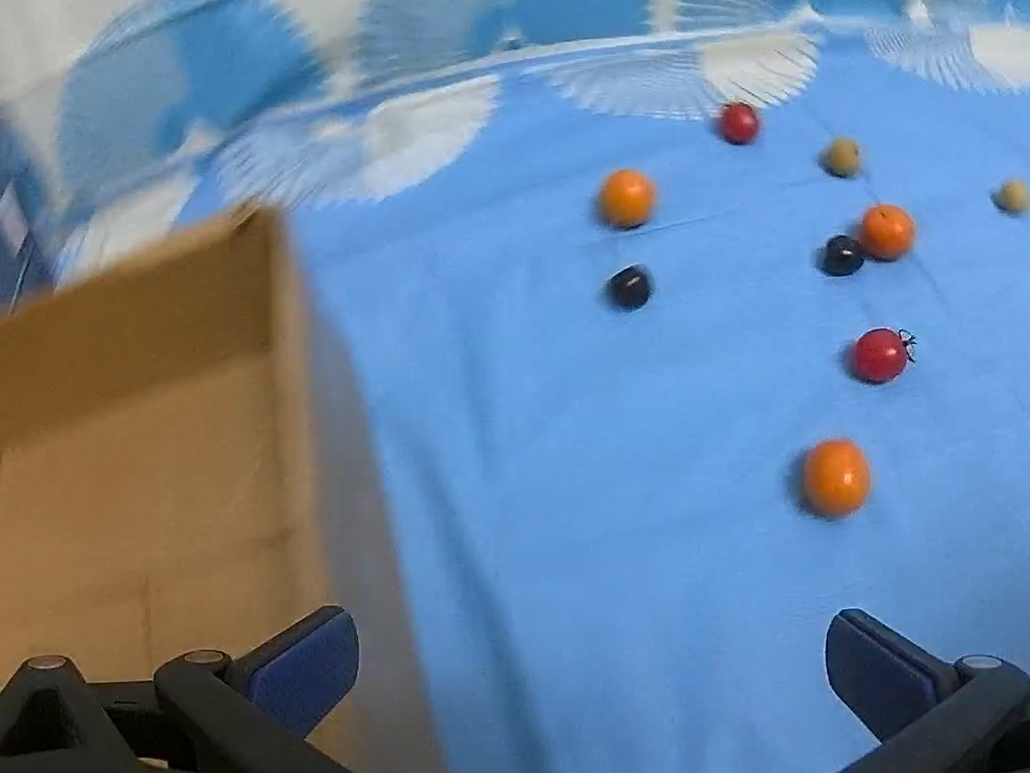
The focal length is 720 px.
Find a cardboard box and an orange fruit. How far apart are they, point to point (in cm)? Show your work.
Cardboard box: pixel (97, 486), depth: about 35.4 cm
Orange fruit: pixel (834, 473), depth: about 33.6 cm
Gap across the image: about 41.3 cm
Depth gap = 35.4 - 33.6 = 1.8 cm
Straight-line distance = sqrt(gap across the image^2 + depth gap^2) = sqrt(41.3^2 + 1.8^2) = 41.3 cm
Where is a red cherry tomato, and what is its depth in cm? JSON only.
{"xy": [883, 351], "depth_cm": 38.0}
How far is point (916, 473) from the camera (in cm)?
36.0
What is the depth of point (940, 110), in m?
0.532
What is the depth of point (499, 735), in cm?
30.4
